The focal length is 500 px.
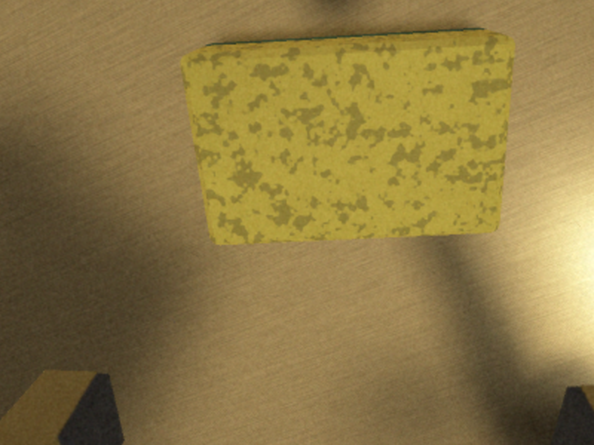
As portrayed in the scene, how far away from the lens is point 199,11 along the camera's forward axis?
0.154 metres

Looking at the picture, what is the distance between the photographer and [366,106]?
0.440 ft

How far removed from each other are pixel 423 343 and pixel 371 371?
26 millimetres

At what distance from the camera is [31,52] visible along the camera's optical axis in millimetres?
164

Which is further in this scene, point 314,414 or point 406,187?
point 314,414

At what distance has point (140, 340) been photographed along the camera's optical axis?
212 millimetres

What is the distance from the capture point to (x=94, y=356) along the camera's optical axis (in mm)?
218

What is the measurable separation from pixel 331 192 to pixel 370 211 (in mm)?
13

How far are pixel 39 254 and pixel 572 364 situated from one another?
0.218 m

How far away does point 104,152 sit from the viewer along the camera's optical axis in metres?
0.177

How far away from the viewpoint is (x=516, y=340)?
0.200 metres

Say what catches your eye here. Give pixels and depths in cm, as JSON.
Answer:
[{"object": "sponge", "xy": [351, 134], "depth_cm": 13.8}]

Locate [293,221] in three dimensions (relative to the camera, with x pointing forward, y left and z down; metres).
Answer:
(0.151, 0.001, 0.000)

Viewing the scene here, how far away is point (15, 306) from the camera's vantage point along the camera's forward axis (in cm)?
20.9

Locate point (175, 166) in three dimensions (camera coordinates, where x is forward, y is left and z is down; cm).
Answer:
(17.7, 4.2, -2.0)

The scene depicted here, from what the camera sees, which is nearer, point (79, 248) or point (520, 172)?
point (520, 172)
